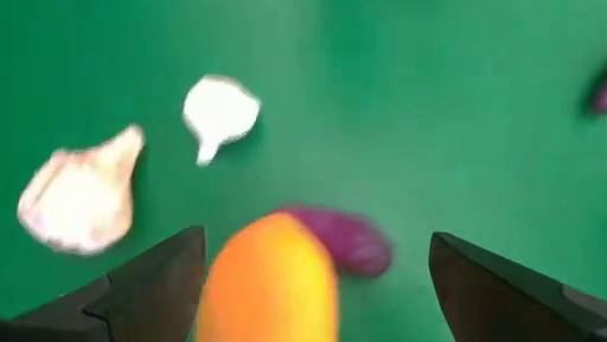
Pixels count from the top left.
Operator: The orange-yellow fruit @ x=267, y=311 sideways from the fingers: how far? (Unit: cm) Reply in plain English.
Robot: To be in line with the orange-yellow fruit @ x=267, y=311, the fingertips should slide 1.7 cm to the left.
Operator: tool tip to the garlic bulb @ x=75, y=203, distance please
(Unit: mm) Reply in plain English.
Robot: The garlic bulb @ x=75, y=203 is located 113 mm from the end effector's fingertips.
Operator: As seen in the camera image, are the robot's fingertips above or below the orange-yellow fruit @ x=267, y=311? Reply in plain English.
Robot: In the camera image, the robot's fingertips are above the orange-yellow fruit @ x=267, y=311.
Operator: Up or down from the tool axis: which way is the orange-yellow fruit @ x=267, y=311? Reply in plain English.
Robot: In the gripper's own frame, the vertical direction toward the orange-yellow fruit @ x=267, y=311 is down.
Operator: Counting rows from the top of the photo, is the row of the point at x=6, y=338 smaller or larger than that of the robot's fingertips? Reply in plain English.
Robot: The row number is larger for the point at x=6, y=338.
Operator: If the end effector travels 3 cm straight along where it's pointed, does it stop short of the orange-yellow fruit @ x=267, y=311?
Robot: No.
